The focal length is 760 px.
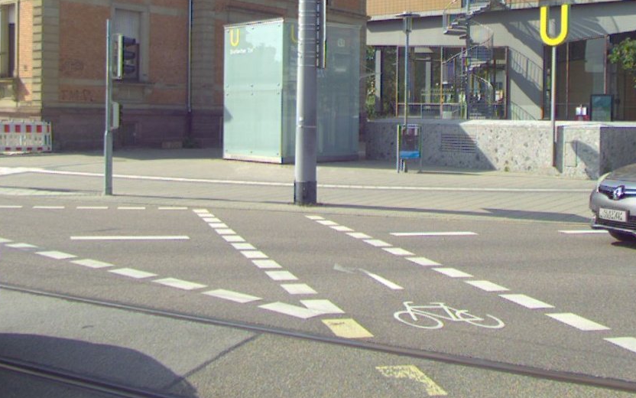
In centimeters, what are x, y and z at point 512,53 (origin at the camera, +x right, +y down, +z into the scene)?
(1130, -821, 4453)

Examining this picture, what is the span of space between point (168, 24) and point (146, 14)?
117cm

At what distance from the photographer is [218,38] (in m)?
30.9

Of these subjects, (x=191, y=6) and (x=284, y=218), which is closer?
(x=284, y=218)

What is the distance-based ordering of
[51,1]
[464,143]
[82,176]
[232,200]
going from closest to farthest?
[232,200], [82,176], [464,143], [51,1]

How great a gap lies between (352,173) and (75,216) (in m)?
9.25

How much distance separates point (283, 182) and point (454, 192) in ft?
12.5

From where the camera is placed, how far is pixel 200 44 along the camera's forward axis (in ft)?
99.2

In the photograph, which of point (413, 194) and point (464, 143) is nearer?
point (413, 194)

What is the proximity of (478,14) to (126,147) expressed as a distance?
25.8m

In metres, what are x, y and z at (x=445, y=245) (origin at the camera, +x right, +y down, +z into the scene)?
(1.59, 0.55, 9.83)

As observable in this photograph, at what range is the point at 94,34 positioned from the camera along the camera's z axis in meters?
26.9

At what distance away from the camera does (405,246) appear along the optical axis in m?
9.75

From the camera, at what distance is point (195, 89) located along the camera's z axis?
30.6 metres

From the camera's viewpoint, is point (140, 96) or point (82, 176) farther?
point (140, 96)

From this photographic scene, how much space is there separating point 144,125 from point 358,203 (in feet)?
54.4

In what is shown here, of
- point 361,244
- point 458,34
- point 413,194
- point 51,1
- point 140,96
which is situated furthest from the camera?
point 458,34

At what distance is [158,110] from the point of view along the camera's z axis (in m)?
29.4

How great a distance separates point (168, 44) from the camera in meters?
29.7

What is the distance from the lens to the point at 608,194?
34.8 ft

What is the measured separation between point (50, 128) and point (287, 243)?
18.4m

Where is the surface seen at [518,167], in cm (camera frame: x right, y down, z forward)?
(557, -88, 2164)

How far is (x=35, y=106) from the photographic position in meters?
25.6
